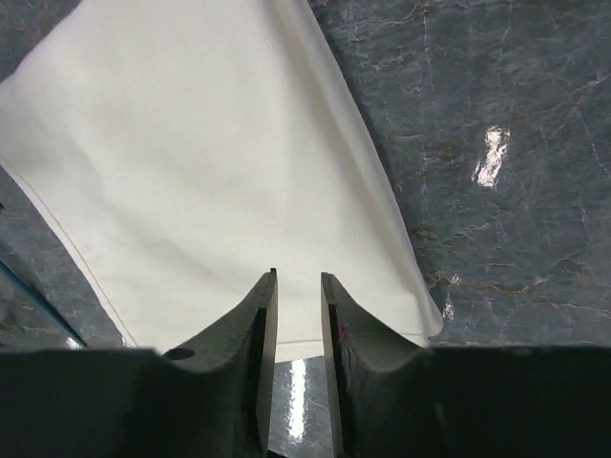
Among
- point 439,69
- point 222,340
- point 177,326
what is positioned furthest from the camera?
point 177,326

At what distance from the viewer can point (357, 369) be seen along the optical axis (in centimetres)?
6.4

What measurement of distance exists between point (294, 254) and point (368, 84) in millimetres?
103

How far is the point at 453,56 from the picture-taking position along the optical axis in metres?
0.161

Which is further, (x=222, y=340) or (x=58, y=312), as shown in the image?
(x=58, y=312)

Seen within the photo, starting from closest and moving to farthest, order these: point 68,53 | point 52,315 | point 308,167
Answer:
point 308,167 → point 68,53 → point 52,315

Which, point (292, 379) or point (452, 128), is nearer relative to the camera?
point (452, 128)

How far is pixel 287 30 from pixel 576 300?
191 millimetres

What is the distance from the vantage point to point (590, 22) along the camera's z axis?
0.465 feet

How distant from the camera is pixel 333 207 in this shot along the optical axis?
20.5 cm

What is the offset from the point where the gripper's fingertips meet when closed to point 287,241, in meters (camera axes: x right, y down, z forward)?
(-0.008, -0.014, 0.075)

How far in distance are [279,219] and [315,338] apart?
0.083 m

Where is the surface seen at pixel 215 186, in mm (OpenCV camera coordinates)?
(-54, -26, 227)

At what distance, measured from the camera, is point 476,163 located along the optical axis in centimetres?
17.3

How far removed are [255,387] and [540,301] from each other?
6.29 inches

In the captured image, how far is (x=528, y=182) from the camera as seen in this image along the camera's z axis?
16.8 centimetres

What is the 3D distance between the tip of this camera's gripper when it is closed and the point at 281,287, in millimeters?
91

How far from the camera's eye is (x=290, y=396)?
271 millimetres

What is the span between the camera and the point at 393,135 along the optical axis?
0.596 feet

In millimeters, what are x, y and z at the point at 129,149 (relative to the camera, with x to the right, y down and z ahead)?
(-112, -52, 238)

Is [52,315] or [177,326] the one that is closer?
[177,326]

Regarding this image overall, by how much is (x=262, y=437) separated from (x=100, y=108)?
0.220 metres

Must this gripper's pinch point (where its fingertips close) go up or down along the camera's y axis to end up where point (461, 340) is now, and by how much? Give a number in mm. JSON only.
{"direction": "down", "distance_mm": 41}

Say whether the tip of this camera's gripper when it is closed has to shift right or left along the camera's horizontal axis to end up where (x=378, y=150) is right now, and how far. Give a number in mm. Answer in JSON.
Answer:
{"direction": "right", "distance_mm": 39}

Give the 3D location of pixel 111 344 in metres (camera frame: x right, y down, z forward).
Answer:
(-0.171, 0.102, 0.329)

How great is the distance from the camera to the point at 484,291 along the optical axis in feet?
0.633

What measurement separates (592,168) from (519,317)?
0.262 feet
